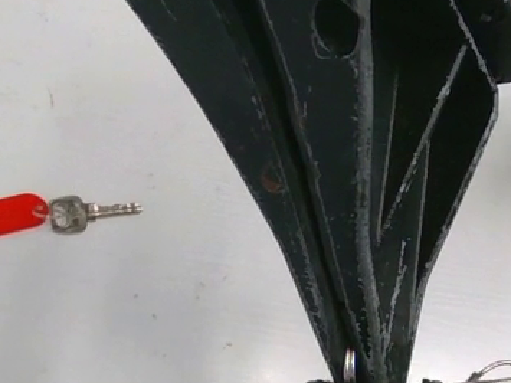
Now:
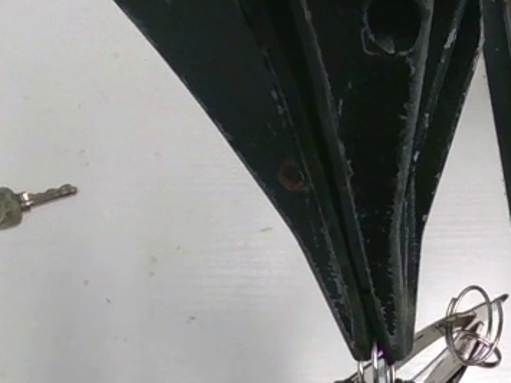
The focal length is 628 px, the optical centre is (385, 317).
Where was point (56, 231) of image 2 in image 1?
[116, 243]
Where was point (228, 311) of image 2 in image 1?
[262, 344]
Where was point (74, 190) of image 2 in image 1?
[138, 209]
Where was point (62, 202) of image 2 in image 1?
[126, 218]
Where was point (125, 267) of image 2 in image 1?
[175, 287]
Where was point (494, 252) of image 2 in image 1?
[510, 328]
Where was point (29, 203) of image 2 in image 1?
[96, 214]
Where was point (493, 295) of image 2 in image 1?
[502, 367]
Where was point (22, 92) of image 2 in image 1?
[105, 113]
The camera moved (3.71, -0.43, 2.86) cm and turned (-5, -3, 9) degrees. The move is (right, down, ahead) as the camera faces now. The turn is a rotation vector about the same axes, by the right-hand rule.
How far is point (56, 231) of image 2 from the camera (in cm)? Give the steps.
In image 1: (116, 243)
Lens distortion: small
With the camera's turn undone = (116, 243) rotated by (5, 3, -9) degrees = (139, 229)
Parallax in x = 139 - 56 = 83 px
Pixels from centre = 139 - 385 = -246 px
Depth = (focal length * move right - pixels from centre * move ahead) / parallax = (628 * 3.71 - (-246) * 2.86) / 83 = (2329.88 - (-703.56)) / 83 = 3033.44 / 83 = 36.5 cm
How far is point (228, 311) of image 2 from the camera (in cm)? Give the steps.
In image 1: (262, 344)
Lens distortion: small
With the camera's turn undone = (262, 344) rotated by (5, 3, -9) degrees = (297, 306)
Parallax in x = 297 - 228 = 69 px
Pixels from centre = 297 - 385 = -88 px
Depth = (focal length * move right - pixels from centre * move ahead) / parallax = (628 * 3.71 - (-88) * 2.86) / 69 = (2329.88 - (-251.68)) / 69 = 2581.56 / 69 = 37.4 cm
